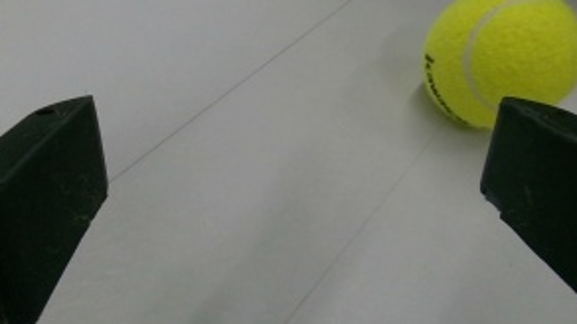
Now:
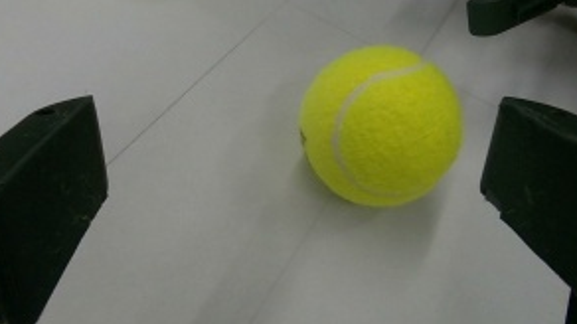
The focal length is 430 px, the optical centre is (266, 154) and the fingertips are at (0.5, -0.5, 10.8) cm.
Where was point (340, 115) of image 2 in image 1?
[474, 34]
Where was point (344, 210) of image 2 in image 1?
[456, 136]
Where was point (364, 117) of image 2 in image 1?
[497, 34]
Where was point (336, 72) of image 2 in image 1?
[469, 0]
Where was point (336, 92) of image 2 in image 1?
[470, 15]
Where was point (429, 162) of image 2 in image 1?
[554, 81]
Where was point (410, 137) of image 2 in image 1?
[539, 53]
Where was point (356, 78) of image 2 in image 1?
[490, 3]
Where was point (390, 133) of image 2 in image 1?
[521, 48]
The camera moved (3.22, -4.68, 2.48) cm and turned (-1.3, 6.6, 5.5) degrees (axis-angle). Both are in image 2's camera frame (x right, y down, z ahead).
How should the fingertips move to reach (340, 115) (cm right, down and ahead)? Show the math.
Same point in image 1: (474, 34)
Lens distortion: small
With the camera's turn undone = (474, 34) rotated by (1.3, -6.6, -5.5) degrees = (405, 13)
Disparity in y = 13 - 115 = -102 px
Pixels from centre = 13 - 154 = -141 px
Depth = (focal length · move down - pixels from centre · move ahead) / disparity = (430 · (-4.68) - (-141) · 2.48) / (-102) = (-2012.4 - (-349.68)) / (-102) = -1662.72 / (-102) = 16.3 cm
Right of the camera = (x - centre x) · depth / focal length = (340 - 266) · 16.3 / 430 = 2.8 cm
Down from the camera = (y - centre y) · depth / focal length = (115 - 154) · 16.3 / 430 = -1.5 cm
Offset = (right, down, depth) - fingertips = (2.8, -1.5, 16.3) - (0.5, -0.5, 10.8) = (2.3, -1.0, 5.5) cm
If I closed now, would that point be between the fingertips? no
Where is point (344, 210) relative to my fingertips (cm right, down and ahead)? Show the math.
Same point in image 1: (456, 136)
Lens distortion: small
With the camera's turn undone = (456, 136) rotated by (1.3, -6.6, -5.5) degrees = (397, 112)
Disparity in y = 112 - 210 = -98 px
Pixels from centre = 112 - 154 = -42 px
Depth = (focal length · move down - pixels from centre · move ahead) / disparity = (430 · (-4.68) - (-42) · 2.48) / (-98) = (-2012.4 - (-104.16)) / (-98) = -1908.24 / (-98) = 19.5 cm
Right of the camera = (x - centre x) · depth / focal length = (344 - 266) · 19.5 / 430 = 3.5 cm
Down from the camera = (y - centre y) · depth / focal length = (210 - 154) · 19.5 / 430 = 2.5 cm
Offset = (right, down, depth) - fingertips = (3.5, 2.5, 19.5) - (0.5, -0.5, 10.8) = (3.0, 3.0, 8.7) cm
If I closed now, would that point be between the fingertips? no
